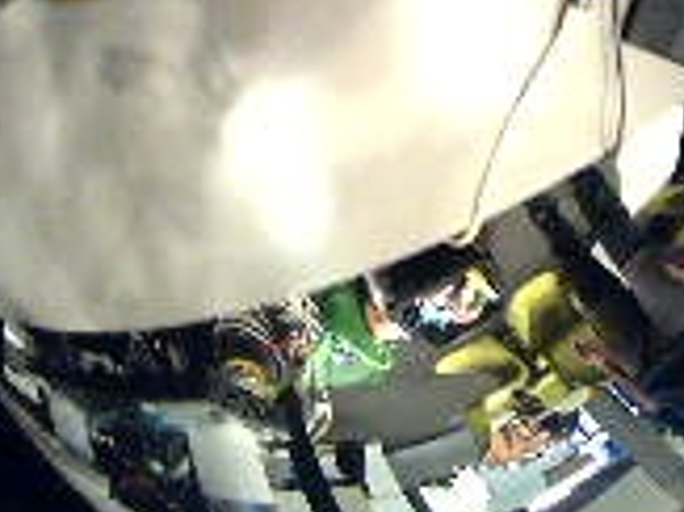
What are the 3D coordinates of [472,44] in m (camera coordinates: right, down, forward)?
(0.084, -0.143, 0.173)

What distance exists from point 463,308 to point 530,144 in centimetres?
130.6

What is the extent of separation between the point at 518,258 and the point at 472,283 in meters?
0.680

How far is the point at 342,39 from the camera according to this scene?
0.545 feet

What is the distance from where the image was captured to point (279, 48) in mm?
168

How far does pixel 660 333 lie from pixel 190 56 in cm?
106.8

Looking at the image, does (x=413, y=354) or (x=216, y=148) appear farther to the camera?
(x=413, y=354)

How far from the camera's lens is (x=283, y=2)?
14.7 cm

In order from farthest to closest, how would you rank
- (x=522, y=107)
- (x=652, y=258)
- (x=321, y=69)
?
1. (x=652, y=258)
2. (x=522, y=107)
3. (x=321, y=69)

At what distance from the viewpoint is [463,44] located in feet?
0.564

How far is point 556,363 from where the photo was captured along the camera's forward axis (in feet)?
6.083

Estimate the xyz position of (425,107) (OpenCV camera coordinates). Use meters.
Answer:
(0.057, -0.105, 0.209)

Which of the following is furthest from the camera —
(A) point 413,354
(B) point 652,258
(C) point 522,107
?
(A) point 413,354

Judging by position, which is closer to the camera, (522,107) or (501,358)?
(522,107)

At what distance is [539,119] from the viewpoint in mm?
234

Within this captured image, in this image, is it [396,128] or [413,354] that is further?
[413,354]

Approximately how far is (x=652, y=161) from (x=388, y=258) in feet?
4.724

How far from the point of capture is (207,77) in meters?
0.179

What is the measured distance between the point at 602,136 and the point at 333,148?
1.032ft

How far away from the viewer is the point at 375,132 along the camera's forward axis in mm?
221

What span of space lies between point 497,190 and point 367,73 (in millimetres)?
190

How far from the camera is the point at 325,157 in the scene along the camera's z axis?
0.762 feet

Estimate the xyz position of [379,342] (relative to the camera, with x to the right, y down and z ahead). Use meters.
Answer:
(0.127, 0.341, 1.352)
